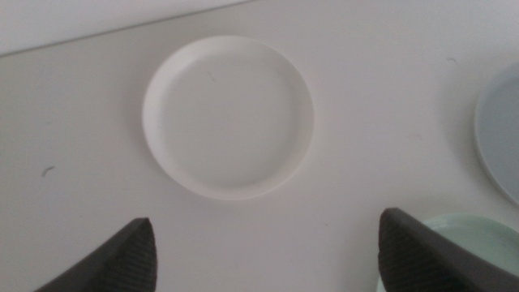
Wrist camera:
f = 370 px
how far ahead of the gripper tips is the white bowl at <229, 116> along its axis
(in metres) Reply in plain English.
Around 0.304 metres to go.
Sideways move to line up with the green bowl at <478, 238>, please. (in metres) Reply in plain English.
Close to 0.219 metres to the right.
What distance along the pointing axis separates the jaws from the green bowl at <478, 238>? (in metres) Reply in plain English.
I'd say 0.215 metres.
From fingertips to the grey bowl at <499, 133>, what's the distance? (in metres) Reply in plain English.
About 0.405 metres straight-line.
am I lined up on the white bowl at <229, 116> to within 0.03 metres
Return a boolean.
false
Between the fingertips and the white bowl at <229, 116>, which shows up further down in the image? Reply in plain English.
In the image, the fingertips appear further down.
